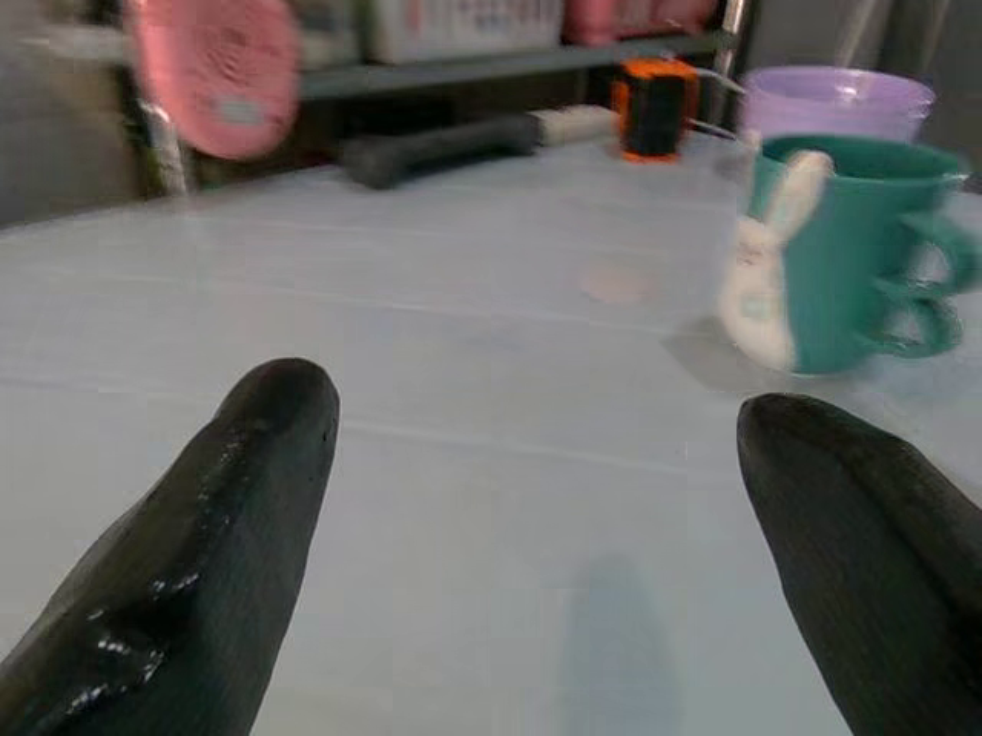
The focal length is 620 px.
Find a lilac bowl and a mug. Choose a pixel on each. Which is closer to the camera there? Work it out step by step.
Lilac bowl: at (881, 92), depth: about 56.0 cm
Mug: at (844, 215), depth: about 23.6 cm
Comparison: 23.6 < 56.0
Answer: mug
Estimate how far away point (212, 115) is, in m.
0.474
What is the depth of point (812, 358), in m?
0.274
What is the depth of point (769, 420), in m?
0.094
